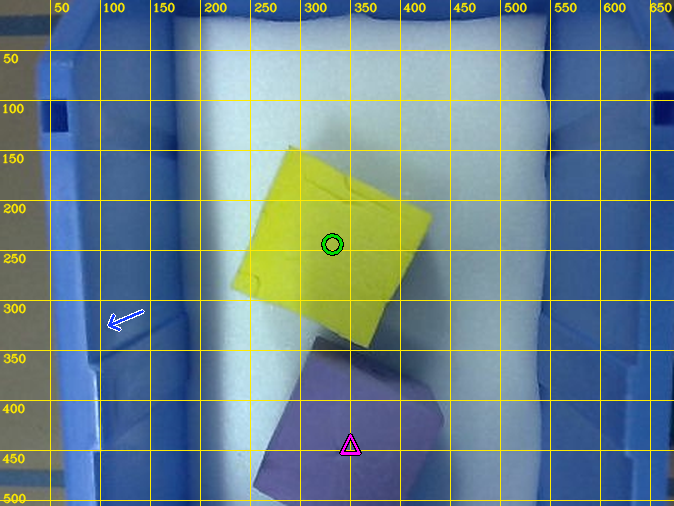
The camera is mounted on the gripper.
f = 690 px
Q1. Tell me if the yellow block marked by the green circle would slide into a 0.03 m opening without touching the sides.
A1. No.

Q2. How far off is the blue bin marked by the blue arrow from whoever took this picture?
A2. 0.248 m.

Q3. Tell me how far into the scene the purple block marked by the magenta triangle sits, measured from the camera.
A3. 0.274 m.

